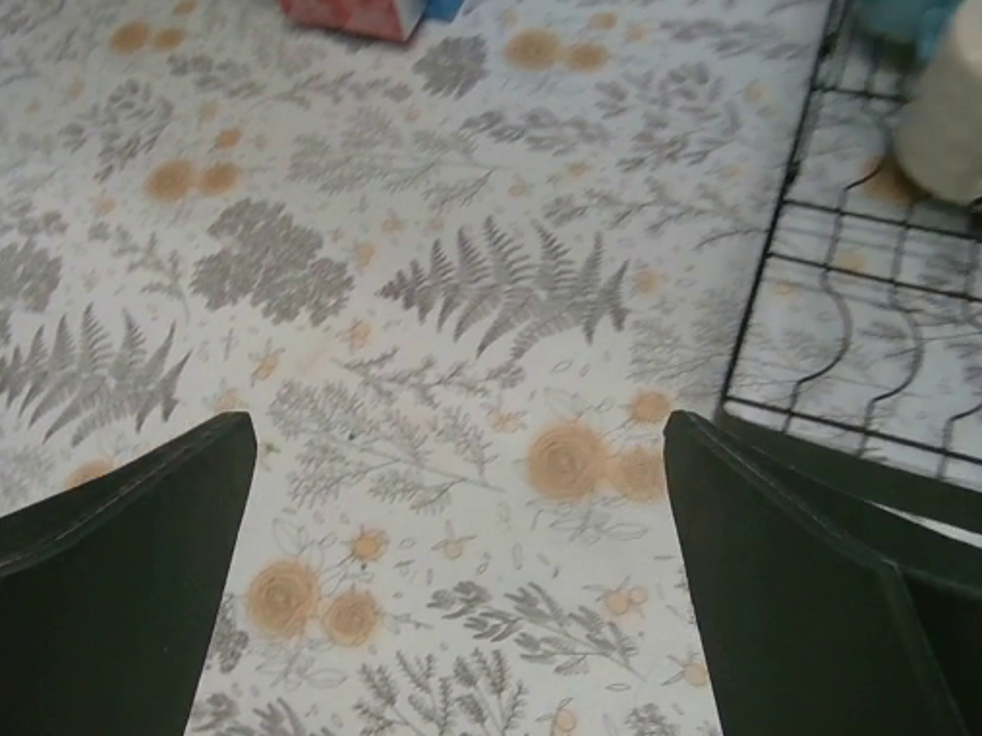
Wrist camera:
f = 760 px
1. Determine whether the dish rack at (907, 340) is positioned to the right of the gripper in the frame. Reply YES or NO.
YES
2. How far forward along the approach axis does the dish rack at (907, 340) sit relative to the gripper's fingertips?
0.180m
